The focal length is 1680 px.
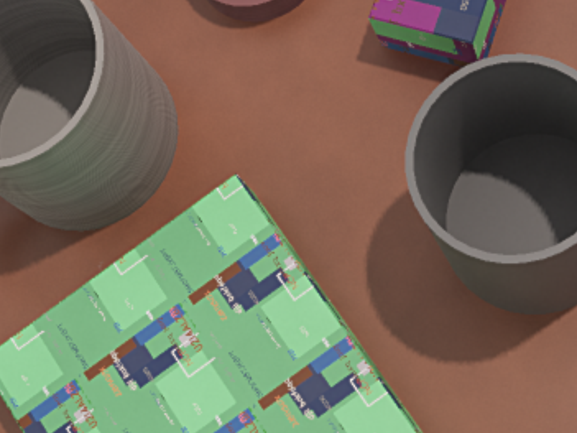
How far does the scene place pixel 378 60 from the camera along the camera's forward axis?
0.722 m

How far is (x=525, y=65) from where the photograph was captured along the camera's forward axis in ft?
2.009

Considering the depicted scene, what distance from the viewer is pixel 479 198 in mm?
692

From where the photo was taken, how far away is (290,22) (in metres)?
0.735

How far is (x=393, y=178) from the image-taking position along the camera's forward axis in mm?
707

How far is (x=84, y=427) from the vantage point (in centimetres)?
67.7

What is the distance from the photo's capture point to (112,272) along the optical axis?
2.265ft

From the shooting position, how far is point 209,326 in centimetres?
67.5

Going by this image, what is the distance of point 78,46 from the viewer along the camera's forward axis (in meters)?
0.746
